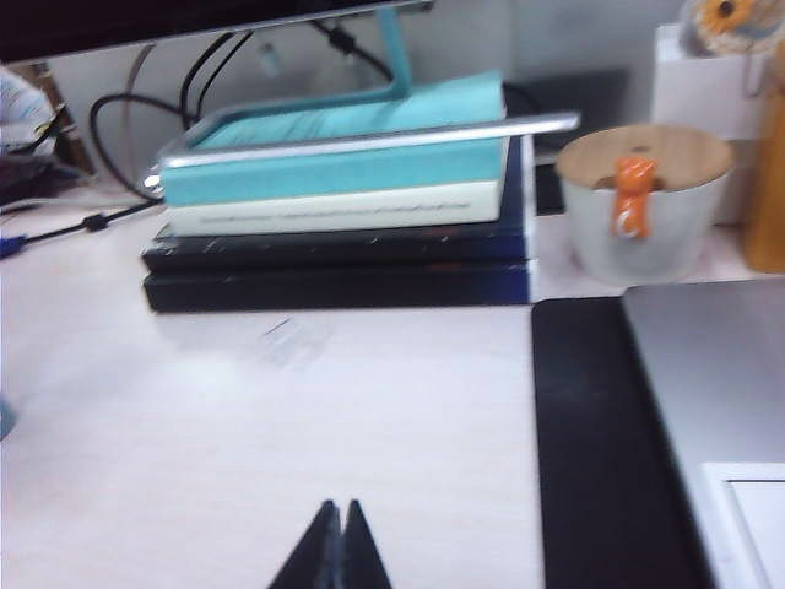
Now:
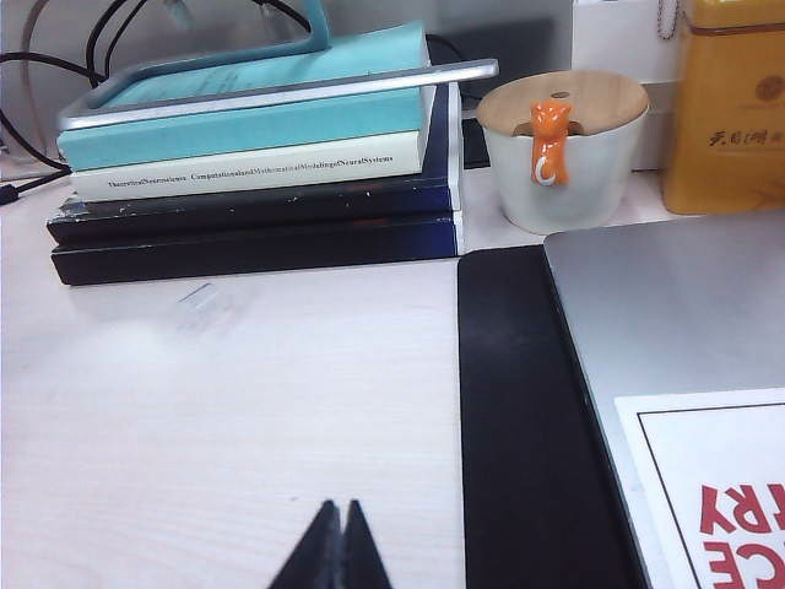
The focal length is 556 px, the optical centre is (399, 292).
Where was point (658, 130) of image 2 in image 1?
[739, 185]
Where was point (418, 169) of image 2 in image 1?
[495, 217]
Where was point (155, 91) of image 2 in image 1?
[245, 134]
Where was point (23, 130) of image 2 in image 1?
[116, 162]
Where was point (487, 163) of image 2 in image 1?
[559, 211]
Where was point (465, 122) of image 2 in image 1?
[537, 168]
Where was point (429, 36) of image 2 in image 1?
[506, 85]
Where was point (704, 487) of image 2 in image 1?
out of view
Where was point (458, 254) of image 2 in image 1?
[531, 302]
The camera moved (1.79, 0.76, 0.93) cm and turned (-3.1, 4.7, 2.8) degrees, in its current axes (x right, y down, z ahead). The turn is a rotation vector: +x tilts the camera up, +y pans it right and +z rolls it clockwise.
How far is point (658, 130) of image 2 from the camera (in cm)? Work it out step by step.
Match in image 1: (739, 185)
Lens distortion: small
Without the rotation = (739, 185) rotated by (3.1, -4.7, -2.8) degrees = (677, 144)
Parallax in x = 677 - 658 = 19 px
Pixels from centre = 677 - 399 = 278 px
Depth = (focal length * move right - pixels from centre * move ahead) / parallax = (556 * 1.79 - 278 * 0.93) / 19 = (995.24 - 258.54) / 19 = 736.7 / 19 = 38.8 cm
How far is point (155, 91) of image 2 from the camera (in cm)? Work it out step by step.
Match in image 1: (245, 134)
Lens distortion: small
Without the rotation = (245, 134) rotated by (3.1, -4.7, -2.8) degrees = (183, 105)
Parallax in x = 183 - 155 = 28 px
Pixels from centre = 183 - 399 = -216 px
Depth = (focal length * move right - pixels from centre * move ahead) / parallax = (556 * 1.79 - (-216) * 0.93) / 28 = (995.24 - (-200.88)) / 28 = 1196.12 / 28 = 42.7 cm
